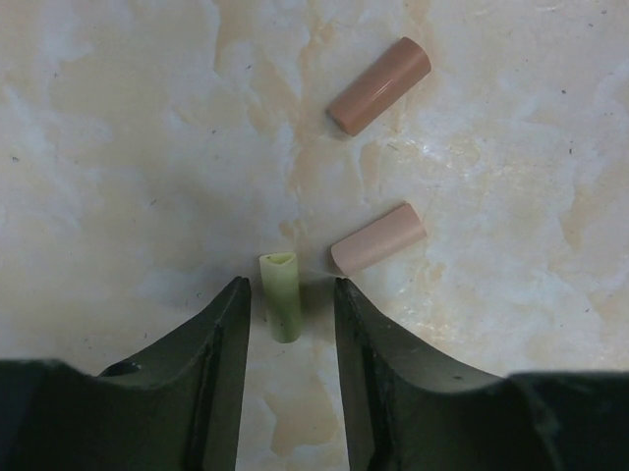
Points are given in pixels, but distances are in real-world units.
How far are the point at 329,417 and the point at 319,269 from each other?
0.06m

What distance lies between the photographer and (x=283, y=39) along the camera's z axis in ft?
0.42

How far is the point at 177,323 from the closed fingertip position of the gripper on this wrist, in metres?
0.05

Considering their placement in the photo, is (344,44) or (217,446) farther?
(344,44)

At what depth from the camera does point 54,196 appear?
146 millimetres

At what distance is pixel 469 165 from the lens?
139 mm

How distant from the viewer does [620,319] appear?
153 mm

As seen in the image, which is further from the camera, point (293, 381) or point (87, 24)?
point (293, 381)

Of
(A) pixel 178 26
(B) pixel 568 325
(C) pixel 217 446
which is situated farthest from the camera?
(B) pixel 568 325

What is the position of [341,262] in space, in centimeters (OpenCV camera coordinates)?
(0.9, 0.9, 14.3)

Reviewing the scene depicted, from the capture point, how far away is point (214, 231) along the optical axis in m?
0.15

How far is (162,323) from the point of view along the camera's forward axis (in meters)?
0.16

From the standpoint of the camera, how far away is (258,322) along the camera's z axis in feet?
0.52

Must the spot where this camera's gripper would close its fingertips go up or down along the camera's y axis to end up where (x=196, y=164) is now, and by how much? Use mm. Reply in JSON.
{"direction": "up", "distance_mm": 43}

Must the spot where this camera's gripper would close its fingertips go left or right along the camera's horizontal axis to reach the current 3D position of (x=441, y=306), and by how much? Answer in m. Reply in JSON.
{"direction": "right", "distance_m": 0.053}

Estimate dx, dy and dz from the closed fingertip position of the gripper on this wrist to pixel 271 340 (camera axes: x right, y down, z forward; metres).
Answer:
(-0.008, 0.020, 0.011)

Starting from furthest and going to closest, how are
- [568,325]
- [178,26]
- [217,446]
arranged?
[568,325]
[178,26]
[217,446]

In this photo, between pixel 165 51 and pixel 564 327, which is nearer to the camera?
pixel 165 51

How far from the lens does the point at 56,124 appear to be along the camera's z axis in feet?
0.45

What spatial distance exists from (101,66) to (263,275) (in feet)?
0.28

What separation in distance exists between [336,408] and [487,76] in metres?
0.13

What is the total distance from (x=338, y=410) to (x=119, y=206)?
0.11 m

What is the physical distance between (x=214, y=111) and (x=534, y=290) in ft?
0.41

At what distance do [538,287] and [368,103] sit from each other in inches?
3.43

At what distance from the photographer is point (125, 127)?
0.453 feet

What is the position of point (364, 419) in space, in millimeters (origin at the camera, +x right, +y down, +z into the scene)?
(10, 38, 87)

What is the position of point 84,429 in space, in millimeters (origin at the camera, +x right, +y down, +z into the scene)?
(-20, 17, 35)
